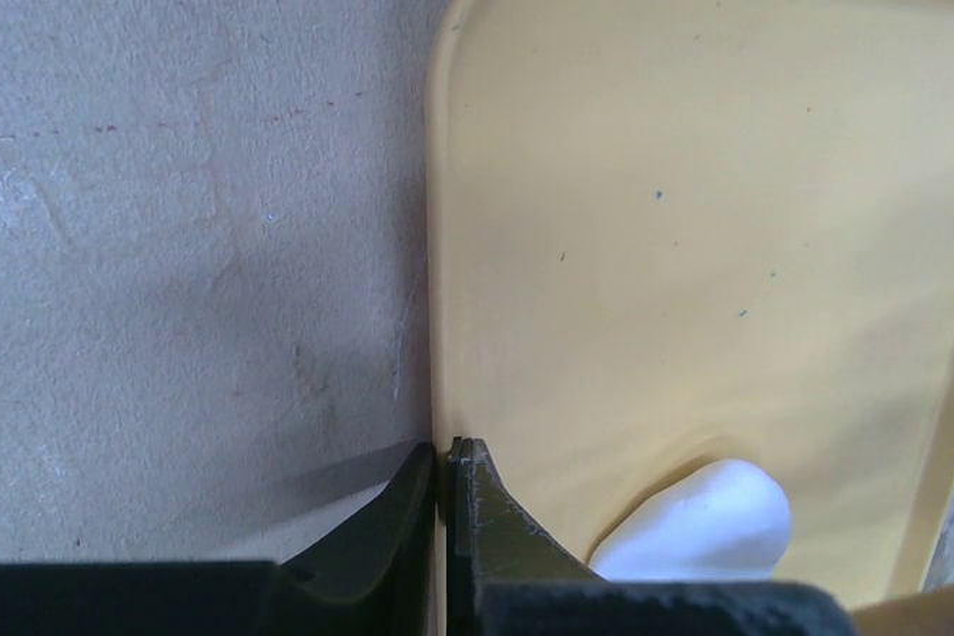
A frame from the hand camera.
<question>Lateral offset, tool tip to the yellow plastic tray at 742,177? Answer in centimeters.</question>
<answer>right by 7.7cm</answer>
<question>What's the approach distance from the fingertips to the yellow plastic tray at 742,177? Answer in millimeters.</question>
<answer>~61mm</answer>
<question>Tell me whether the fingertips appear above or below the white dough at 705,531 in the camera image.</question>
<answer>above</answer>
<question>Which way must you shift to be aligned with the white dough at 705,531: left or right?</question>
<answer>right</answer>
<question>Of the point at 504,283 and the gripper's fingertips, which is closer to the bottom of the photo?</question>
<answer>the gripper's fingertips</answer>
